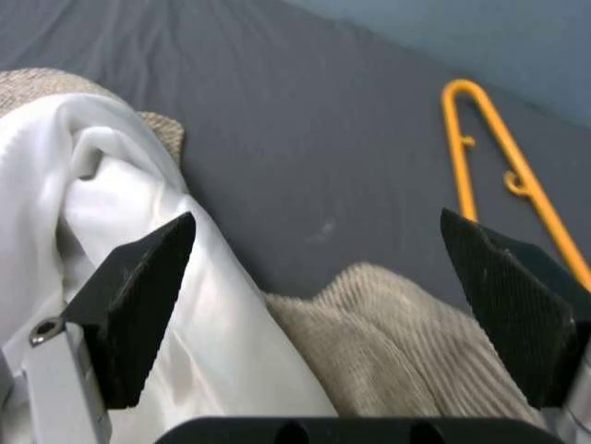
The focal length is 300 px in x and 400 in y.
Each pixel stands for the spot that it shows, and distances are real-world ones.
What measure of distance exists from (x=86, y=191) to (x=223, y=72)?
0.233 meters

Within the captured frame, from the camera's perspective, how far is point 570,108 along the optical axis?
0.363 metres

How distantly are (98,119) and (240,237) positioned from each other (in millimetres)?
133

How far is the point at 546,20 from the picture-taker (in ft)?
1.089

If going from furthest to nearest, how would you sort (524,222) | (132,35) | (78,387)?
1. (132,35)
2. (524,222)
3. (78,387)

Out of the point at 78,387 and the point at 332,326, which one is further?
the point at 332,326

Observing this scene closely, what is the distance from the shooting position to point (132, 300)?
0.264 ft

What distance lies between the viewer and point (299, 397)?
17.2cm

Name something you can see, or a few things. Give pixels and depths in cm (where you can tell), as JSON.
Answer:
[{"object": "white garment", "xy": [111, 213], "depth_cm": 19.2}, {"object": "beige cloth", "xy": [397, 351]}, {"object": "hanger", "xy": [522, 166]}]

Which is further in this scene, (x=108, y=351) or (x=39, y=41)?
(x=39, y=41)

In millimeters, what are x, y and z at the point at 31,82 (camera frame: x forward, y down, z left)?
(293, -103, 257)

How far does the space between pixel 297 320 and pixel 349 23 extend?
1.177ft

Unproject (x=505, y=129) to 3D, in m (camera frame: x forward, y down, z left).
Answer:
(0.322, -0.076, -0.232)

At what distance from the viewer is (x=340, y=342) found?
19.9 cm

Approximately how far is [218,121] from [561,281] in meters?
0.331

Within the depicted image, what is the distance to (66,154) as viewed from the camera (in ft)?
0.653

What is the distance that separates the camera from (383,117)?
348 mm

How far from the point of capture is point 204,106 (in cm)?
36.1
